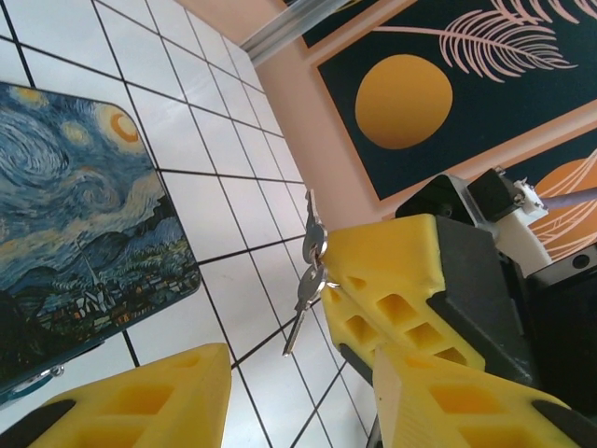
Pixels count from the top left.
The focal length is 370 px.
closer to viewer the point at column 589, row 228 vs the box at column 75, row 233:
box at column 75, row 233
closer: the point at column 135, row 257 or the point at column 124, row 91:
point at column 135, row 257
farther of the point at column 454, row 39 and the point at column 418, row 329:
point at column 454, row 39
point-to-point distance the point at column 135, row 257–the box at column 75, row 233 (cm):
3
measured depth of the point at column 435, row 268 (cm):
11
